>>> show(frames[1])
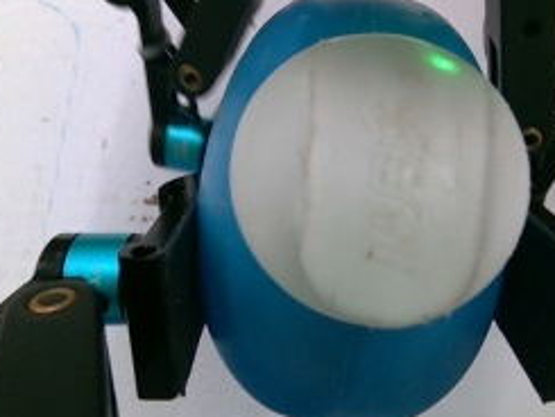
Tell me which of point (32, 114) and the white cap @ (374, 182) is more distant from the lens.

Point (32, 114)

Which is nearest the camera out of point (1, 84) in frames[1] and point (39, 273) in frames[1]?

Point (39, 273) in frames[1]

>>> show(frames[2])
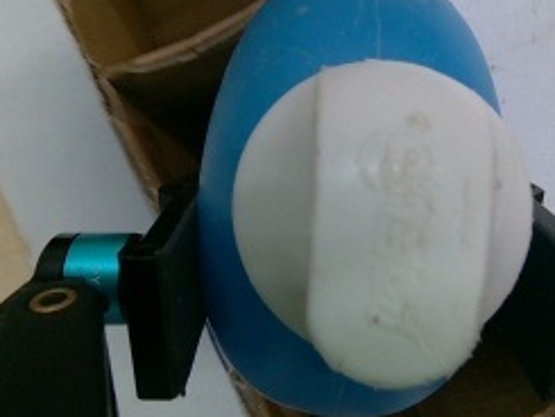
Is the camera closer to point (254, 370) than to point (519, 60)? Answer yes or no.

Yes

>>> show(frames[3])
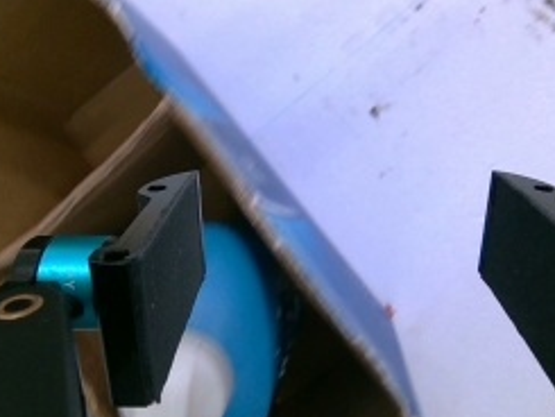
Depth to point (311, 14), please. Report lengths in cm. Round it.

33 cm

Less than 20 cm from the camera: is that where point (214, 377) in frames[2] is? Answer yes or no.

No

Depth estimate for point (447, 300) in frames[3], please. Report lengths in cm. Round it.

33 cm

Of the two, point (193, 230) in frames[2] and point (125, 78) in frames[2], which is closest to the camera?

Point (193, 230) in frames[2]

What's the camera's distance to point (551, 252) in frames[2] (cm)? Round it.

8 cm

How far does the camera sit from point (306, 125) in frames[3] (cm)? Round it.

33 cm

